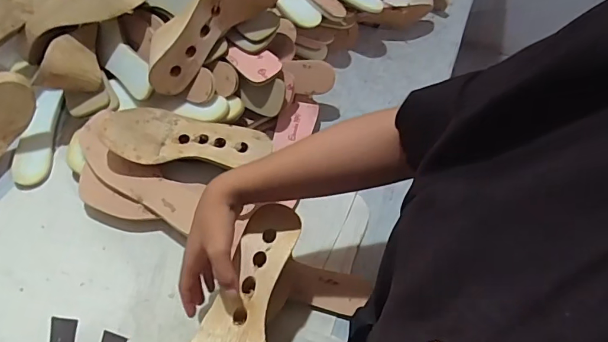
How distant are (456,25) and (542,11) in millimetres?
964

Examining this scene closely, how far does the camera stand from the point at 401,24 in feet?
2.652

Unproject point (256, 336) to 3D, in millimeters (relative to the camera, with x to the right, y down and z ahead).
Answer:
(-49, 171, 458)

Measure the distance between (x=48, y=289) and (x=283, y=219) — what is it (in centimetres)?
32.7

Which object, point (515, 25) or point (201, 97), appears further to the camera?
point (515, 25)

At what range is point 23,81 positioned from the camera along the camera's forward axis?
0.586 m

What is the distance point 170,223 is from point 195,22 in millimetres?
270

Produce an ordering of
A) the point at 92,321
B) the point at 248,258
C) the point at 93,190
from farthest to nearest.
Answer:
the point at 93,190, the point at 92,321, the point at 248,258

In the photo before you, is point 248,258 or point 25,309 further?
point 25,309

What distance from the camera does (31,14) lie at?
0.642m

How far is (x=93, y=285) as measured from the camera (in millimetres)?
572

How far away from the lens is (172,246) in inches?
23.86

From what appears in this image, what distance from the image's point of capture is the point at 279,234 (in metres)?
0.487

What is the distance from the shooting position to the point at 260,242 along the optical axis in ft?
1.587

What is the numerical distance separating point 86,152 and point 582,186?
0.594m

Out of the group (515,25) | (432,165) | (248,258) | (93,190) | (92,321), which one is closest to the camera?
(432,165)

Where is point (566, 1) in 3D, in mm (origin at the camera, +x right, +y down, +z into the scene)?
(928, -600, 1569)

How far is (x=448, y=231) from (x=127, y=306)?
44.6 cm

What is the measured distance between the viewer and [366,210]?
0.627 meters

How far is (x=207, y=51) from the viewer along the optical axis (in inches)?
24.81

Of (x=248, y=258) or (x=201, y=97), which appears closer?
(x=248, y=258)

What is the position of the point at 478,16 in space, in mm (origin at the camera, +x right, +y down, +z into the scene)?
(602, -531, 1528)

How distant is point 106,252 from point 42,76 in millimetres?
249
